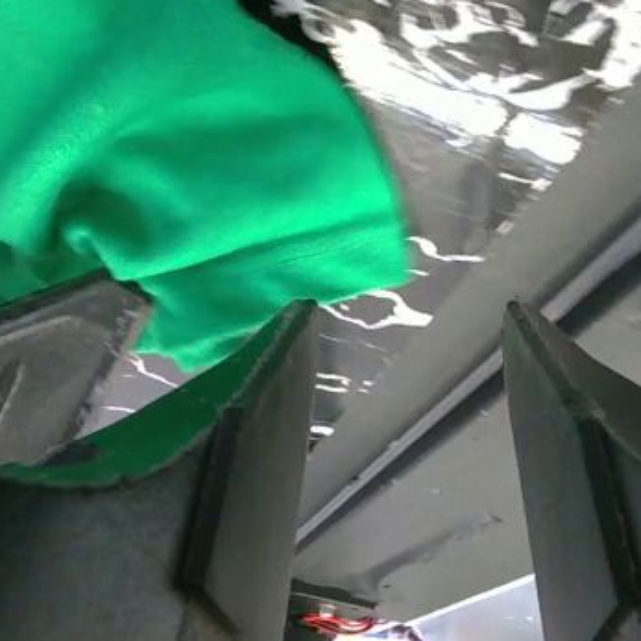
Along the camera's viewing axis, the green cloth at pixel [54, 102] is 166 mm out.
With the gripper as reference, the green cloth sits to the left.
